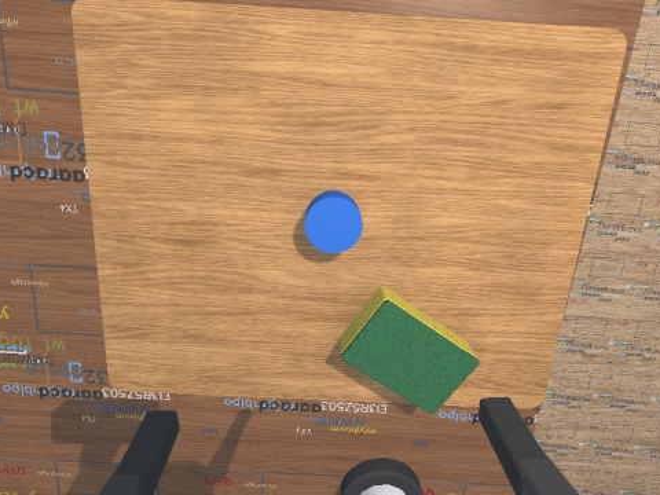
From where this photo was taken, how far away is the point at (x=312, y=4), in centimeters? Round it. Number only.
36
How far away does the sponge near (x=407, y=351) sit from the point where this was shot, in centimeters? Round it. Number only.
41
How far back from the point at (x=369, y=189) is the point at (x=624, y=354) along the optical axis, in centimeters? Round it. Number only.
75
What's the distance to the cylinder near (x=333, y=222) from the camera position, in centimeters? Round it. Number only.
38
